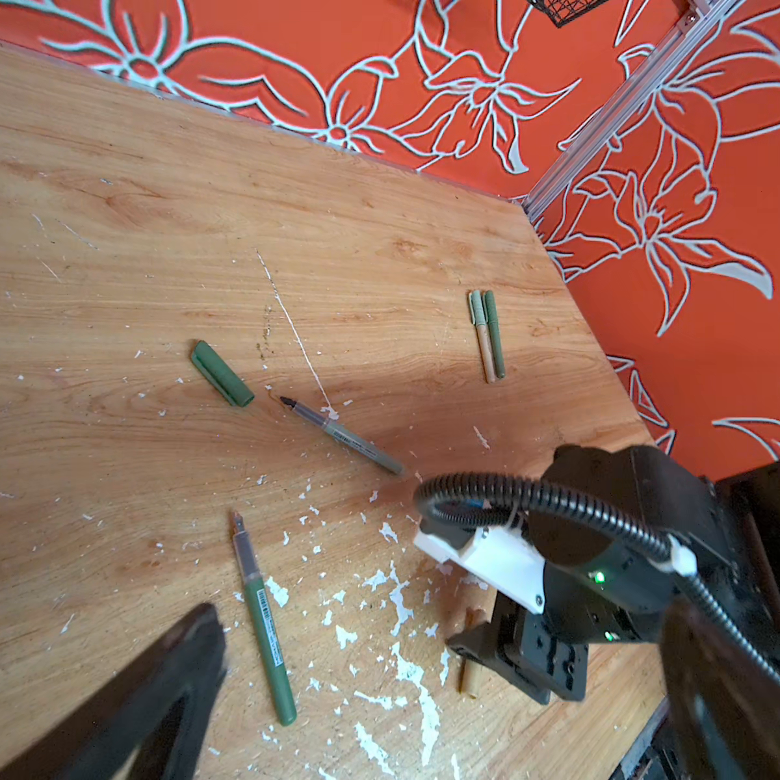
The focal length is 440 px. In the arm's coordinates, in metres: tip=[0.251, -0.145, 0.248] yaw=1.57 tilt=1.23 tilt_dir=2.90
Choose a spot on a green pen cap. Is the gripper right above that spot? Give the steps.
Green pen cap: pixel (205, 359)
Where the gripper would land: (205, 707)
Error right in the image ≈ -0.065 m
Error up in the image ≈ 0.202 m
Image right, in the arm's axes = (cos(yaw), sin(yaw)) = (cos(1.57), sin(1.57)) = (0.001, 1.000)
Image up, in the arm's axes = (-sin(yaw), cos(yaw)) = (-1.000, 0.001)
Move = error right × image right + error up × image up = -0.065 × (0.001, 1.000) + 0.202 × (-1.000, 0.001) = (-0.202, -0.065) m
Target = tip + move = (0.251, -0.145) + (-0.202, -0.065) = (0.049, -0.210) m
Distance to move = √((-0.202)² + (-0.065)²) = 0.212 m
Lined up (within 0.02 m)? 0.212 ≥ 0.02, so no
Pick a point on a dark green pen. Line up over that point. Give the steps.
Dark green pen: pixel (253, 583)
Where the gripper would land: (205, 707)
Error right in the image ≈ 0.009 m
Error up in the image ≈ 0.061 m
Image right, in the arm's axes = (cos(yaw), sin(yaw)) = (cos(1.57), sin(1.57)) = (0.001, 1.000)
Image up, in the arm's axes = (-sin(yaw), cos(yaw)) = (-1.000, 0.001)
Move = error right × image right + error up × image up = 0.009 × (0.001, 1.000) + 0.061 × (-1.000, 0.001) = (-0.061, 0.009) m
Target = tip + move = (0.251, -0.145) + (-0.061, 0.009) = (0.190, -0.136) m
Distance to move = √((-0.061)² + 0.009²) = 0.062 m
Lined up before moving (within 0.02 m)? 0.062 ≥ 0.02, so no
